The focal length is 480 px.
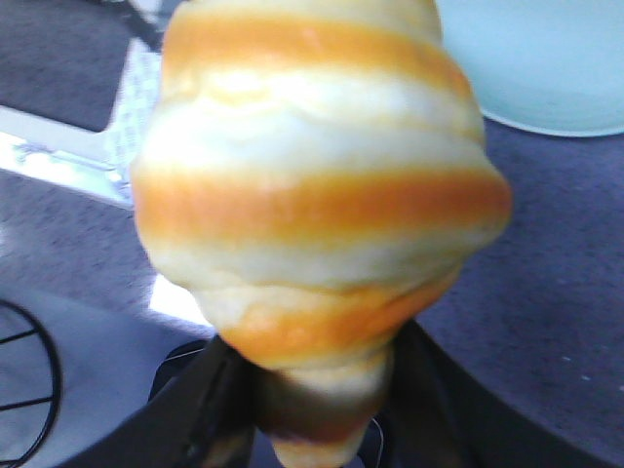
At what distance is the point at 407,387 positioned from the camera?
0.094m

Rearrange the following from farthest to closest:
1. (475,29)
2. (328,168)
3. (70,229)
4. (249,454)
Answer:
(70,229), (475,29), (249,454), (328,168)

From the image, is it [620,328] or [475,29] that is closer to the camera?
[620,328]

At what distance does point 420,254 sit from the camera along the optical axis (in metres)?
0.086

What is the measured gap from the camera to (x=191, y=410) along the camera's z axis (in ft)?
0.248

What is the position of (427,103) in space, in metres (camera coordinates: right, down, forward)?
(0.020, -0.021, 0.083)

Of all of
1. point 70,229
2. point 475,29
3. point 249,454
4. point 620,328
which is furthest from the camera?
point 70,229

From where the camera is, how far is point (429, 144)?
83mm

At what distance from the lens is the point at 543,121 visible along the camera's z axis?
28.3 centimetres

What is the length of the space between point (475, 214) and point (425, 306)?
2.4cm

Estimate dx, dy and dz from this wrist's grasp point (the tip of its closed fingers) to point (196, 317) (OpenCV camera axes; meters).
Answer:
(-0.077, 0.030, 0.201)

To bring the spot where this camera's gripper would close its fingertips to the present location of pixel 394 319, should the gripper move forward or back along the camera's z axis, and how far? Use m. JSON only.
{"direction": "back", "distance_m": 0.022}

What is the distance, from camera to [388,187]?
0.080 metres

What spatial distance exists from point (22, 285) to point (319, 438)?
31.1 cm

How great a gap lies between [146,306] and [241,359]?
24.7 centimetres

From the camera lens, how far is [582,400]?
273 mm

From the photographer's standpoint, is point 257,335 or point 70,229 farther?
point 70,229

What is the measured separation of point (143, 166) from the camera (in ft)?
0.298

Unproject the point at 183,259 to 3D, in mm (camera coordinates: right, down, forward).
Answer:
(-23, 7, 89)

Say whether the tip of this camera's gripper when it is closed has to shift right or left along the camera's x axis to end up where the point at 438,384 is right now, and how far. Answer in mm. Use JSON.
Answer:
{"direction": "right", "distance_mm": 19}

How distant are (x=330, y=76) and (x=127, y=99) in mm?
258

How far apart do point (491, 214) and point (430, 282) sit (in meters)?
0.018

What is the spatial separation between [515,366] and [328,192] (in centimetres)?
25.0

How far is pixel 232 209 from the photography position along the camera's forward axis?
81mm

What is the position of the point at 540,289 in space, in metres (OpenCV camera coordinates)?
(0.136, 0.039, 0.284)

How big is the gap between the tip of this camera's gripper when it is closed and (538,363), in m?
0.214

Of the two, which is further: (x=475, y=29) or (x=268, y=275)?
(x=475, y=29)
